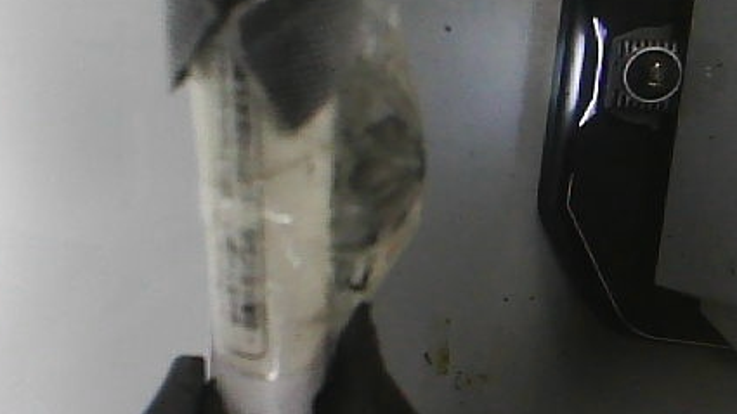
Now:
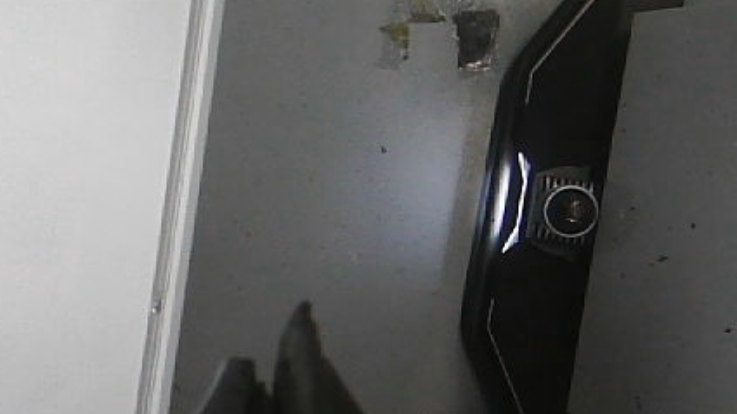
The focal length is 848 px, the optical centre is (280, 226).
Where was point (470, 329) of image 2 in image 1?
[549, 209]
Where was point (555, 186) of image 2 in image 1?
[635, 49]
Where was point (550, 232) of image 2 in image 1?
[631, 99]
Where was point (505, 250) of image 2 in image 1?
[583, 123]
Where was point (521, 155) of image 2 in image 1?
[595, 20]
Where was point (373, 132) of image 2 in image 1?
[436, 11]
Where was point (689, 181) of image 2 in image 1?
out of view
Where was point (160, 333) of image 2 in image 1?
hidden
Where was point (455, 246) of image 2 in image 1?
[528, 124]
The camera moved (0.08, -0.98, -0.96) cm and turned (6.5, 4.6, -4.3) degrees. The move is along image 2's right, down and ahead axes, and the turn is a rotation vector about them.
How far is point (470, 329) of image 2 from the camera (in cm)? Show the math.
Match in image 1: (549, 209)
Lens distortion: small
Without the rotation = (549, 209) rotated by (-6.5, -4.6, 4.3) degrees = (474, 322)
Shift in y = 322 − 329 = -7 px, too small to triangulate
Depth ≈ 97.8 cm
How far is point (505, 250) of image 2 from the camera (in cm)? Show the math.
Match in image 1: (583, 123)
Lens distortion: small
Without the rotation = (583, 123) rotated by (-6.5, -4.6, 4.3) degrees = (510, 241)
Shift in y = 241 − 250 = -9 px, too small to triangulate
Depth ≈ 91.6 cm
